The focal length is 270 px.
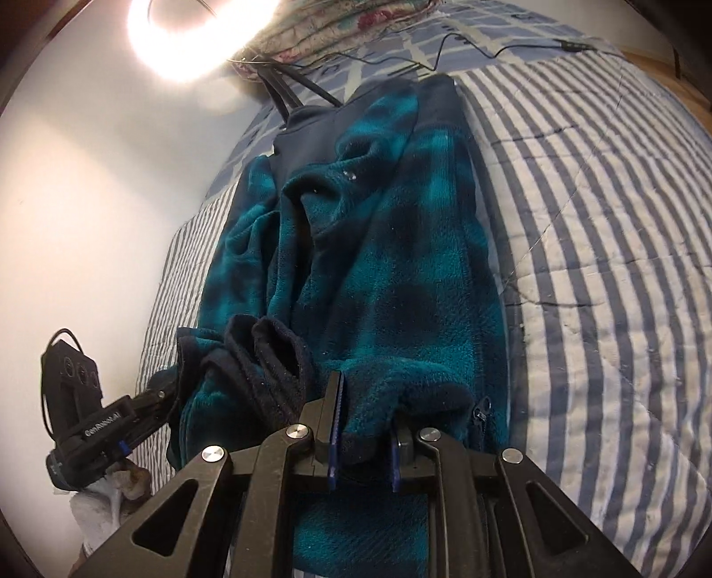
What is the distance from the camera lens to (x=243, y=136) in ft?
2.230

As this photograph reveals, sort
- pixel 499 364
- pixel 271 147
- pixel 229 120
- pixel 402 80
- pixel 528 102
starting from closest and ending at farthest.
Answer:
1. pixel 499 364
2. pixel 528 102
3. pixel 402 80
4. pixel 271 147
5. pixel 229 120

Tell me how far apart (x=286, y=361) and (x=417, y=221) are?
11.3cm

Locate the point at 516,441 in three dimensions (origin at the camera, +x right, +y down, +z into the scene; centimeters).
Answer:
(8.2, 7.1, 10.8)

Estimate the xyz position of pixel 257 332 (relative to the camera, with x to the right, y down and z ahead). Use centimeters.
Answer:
(-5.4, 1.7, 14.4)

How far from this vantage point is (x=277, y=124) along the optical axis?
52.3 centimetres

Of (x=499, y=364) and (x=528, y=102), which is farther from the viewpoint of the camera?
(x=528, y=102)

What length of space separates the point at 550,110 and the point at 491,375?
0.255m

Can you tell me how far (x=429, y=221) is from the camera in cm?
15.7

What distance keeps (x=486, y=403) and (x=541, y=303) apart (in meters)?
0.066

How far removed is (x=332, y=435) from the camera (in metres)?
0.077

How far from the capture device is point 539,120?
16.4 centimetres

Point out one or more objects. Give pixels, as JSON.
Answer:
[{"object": "ring lamp", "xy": [195, 31]}]

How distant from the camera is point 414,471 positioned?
66mm

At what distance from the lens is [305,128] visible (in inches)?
12.67

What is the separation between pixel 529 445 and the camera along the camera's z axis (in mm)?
103

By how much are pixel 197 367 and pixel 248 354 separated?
42 millimetres

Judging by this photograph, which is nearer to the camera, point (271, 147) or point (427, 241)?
point (427, 241)
